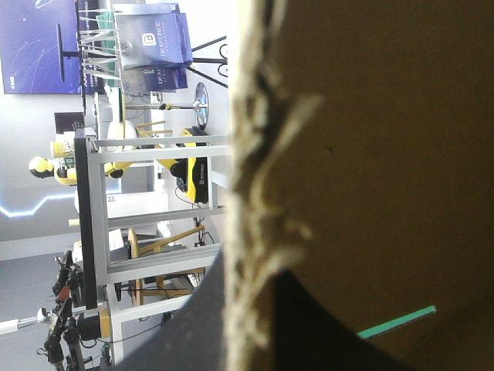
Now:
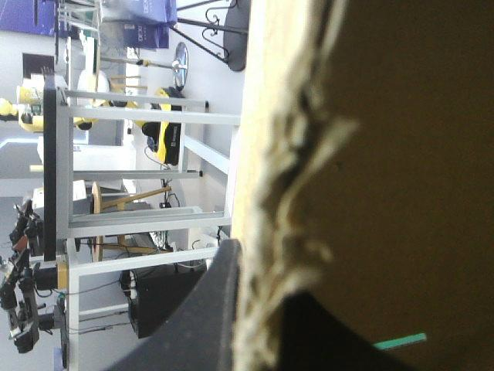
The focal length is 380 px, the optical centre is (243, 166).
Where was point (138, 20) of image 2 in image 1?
[157, 64]
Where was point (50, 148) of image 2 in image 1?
[84, 197]
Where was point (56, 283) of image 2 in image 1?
[100, 331]
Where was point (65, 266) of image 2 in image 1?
[107, 313]
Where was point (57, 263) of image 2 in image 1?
[99, 310]
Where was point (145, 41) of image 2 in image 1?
[165, 83]
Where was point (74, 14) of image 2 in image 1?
[98, 67]
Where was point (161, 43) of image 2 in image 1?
[180, 84]
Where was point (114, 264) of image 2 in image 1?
[155, 307]
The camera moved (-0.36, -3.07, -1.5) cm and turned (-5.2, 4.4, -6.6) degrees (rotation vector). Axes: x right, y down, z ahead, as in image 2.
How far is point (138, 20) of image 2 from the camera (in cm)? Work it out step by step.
Same point in image 1: (157, 64)
Lens distortion: small
Corrected for the turn = (157, 64) rotated by (5.2, -4.4, 6.6) degrees = (138, 12)
Shift in y = 12 - 20 = -8 px, too small to triangulate
Estimated depth: about 197.5 cm
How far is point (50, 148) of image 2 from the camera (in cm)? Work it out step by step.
Same point in image 1: (84, 197)
Lens distortion: small
Corrected for the turn = (84, 197) rotated by (5.2, -4.4, 6.6) degrees = (48, 142)
Shift in y = 142 - 148 = -6 px, too small to triangulate
Estimated depth: about 157.6 cm
